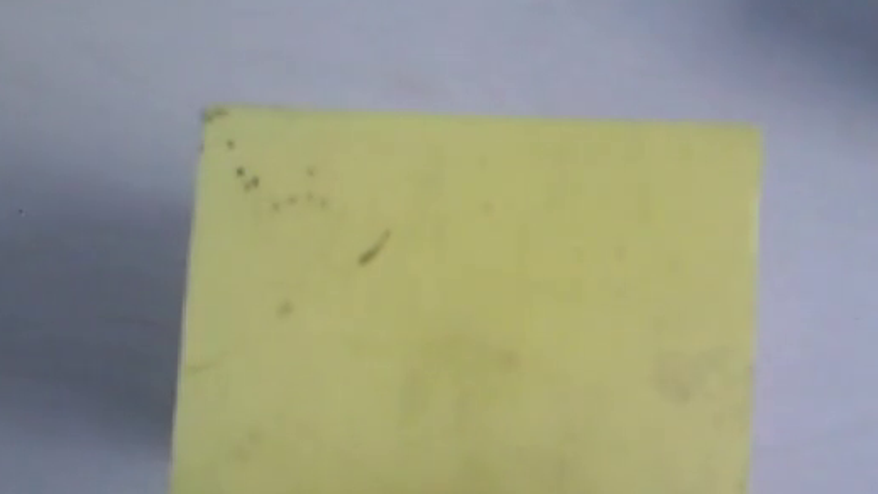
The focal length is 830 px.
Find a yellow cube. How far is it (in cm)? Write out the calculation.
Location: (459, 403)
Edge pixels: (180, 373), (748, 419)
Apparent span = sqrt((748 - 180)^2 + (419 - 373)^2) = 570 px
Physical span ≈ 5.7 cm
Distance = focal length * physical span / apparent span = 830 * 5.7 / 570 = 8.3 cm
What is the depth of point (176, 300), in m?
0.245
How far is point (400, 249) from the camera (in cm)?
8.6
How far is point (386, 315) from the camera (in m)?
0.085
